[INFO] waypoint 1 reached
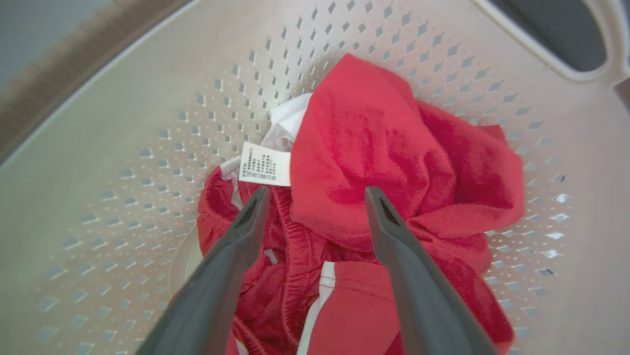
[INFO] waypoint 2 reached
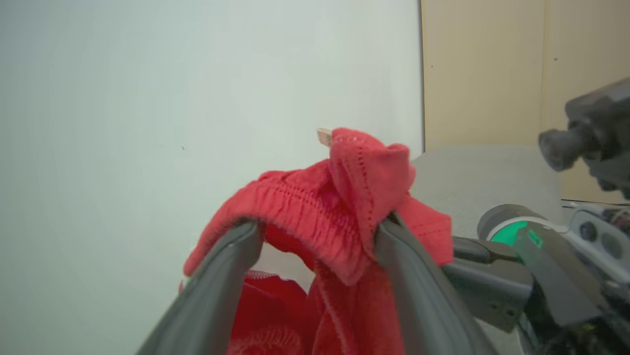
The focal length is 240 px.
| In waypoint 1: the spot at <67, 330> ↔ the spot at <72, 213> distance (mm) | 64 |
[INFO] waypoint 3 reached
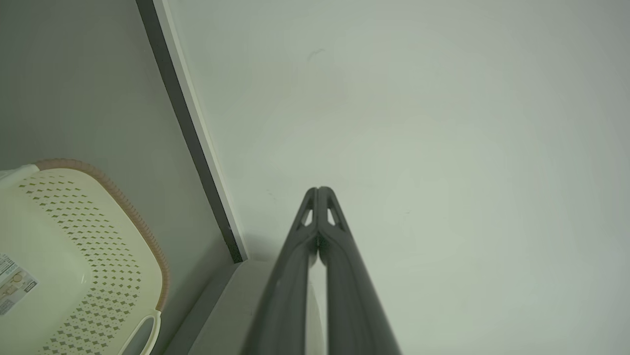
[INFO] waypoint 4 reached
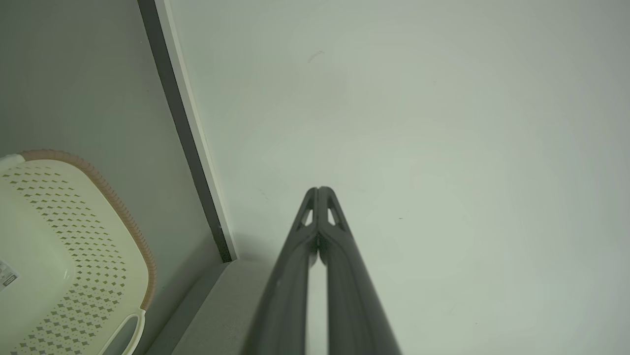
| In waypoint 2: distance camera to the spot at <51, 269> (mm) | 302 |
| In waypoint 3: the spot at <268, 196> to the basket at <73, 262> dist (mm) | 399 |
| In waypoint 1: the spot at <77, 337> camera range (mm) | 119 |
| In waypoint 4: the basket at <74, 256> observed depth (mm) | 370 |
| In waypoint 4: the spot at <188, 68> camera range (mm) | 478 |
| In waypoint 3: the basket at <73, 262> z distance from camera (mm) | 364 |
